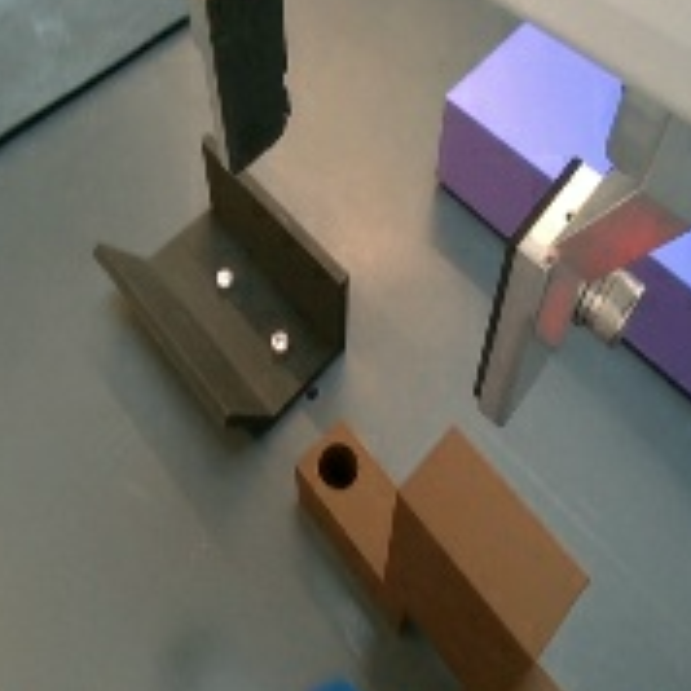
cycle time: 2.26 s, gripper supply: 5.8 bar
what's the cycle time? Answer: The cycle time is 2.26 s.
Could you estimate how far point 417,211 is from the camera? (Unit: centimetres) Answer: I'd estimate 40.9 cm.
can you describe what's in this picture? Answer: A wrist-camera view of a grey surface with a dark channel-shaped bracket, a brown blocky part with a round hole, purple blocks, and gripper fingers reaching in from the top and right.
How far away does point 95,463 sit from the point where this was shot? (Unit: centimetres) Answer: Close to 32.1 cm.
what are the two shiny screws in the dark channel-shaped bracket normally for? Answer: Screws like that normally fasten a part down to the surface beneath it.
The fixture near 230,296 is how far from the camera? (Unit: centimetres) Answer: Estimated at 36.5 cm.
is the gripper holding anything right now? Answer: Nothing, the jaws look open and empty.
